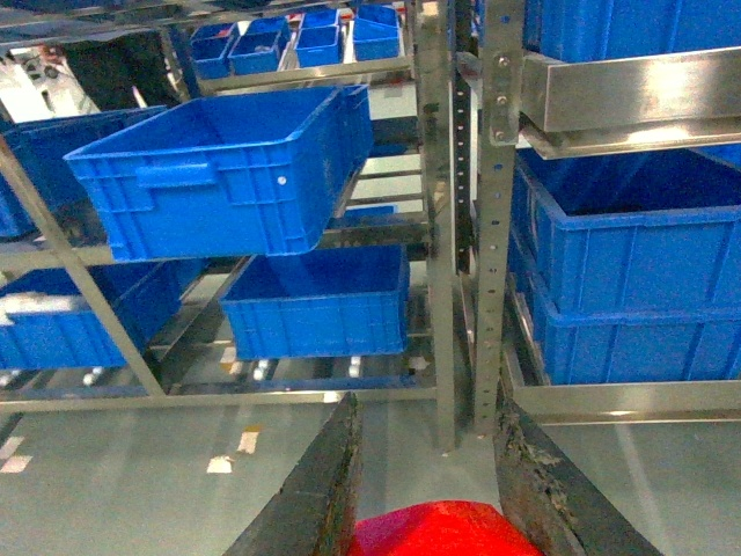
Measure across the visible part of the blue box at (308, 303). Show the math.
Physical size ≈ 41.6 cm
Endpoints: (223, 308), (405, 298)
Apparent size = √((405 - 223)² + (308 - 298)²) = 182 px
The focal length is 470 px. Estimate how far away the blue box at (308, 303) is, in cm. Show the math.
Distance = focal length · physical size / apparent size = 470 · 41.6 / 182 = 107.4 cm
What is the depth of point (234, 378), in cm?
144.2
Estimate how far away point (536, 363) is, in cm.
92.0
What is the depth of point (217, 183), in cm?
60.0
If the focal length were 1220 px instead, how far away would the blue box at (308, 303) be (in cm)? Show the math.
Distance = focal length · physical size / apparent size = 1220 · 41.6 / 182 = 278.9 cm
